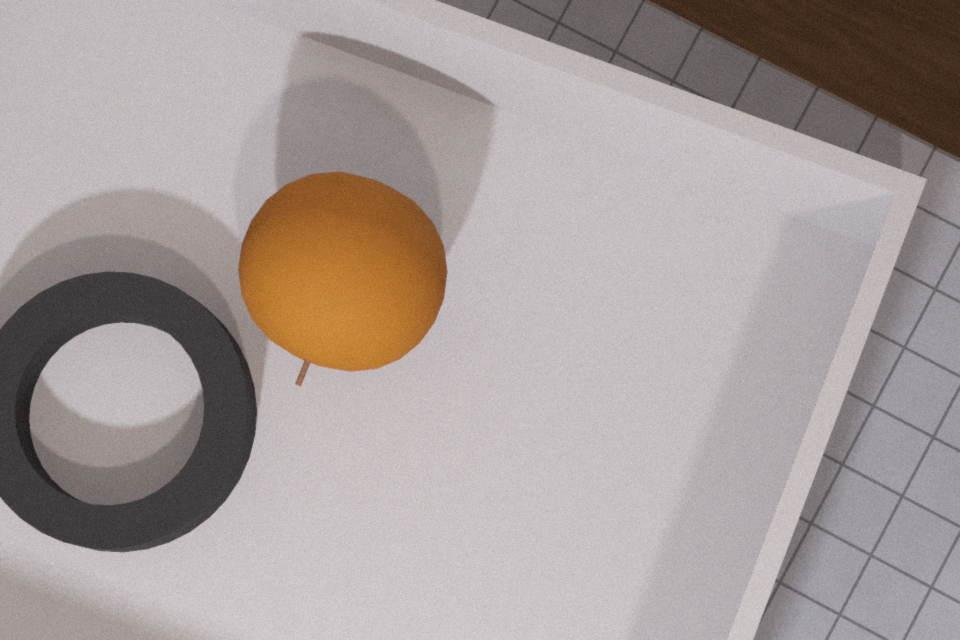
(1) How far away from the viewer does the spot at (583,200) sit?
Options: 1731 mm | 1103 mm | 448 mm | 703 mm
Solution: 1103 mm
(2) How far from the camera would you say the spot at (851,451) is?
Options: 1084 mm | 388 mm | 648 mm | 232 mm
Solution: 1084 mm
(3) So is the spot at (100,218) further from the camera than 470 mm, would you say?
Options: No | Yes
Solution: Yes
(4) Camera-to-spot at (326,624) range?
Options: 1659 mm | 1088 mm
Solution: 1088 mm
